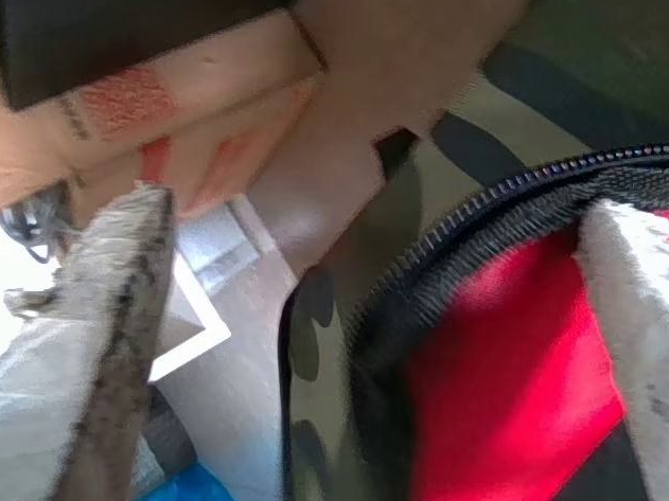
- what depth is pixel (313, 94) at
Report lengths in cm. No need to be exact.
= 63
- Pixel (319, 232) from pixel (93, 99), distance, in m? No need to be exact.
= 0.32
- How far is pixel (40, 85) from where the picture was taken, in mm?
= 459
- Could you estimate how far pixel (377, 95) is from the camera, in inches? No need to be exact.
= 22
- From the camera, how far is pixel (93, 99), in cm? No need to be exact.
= 50
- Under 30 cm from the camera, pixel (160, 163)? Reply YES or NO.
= NO
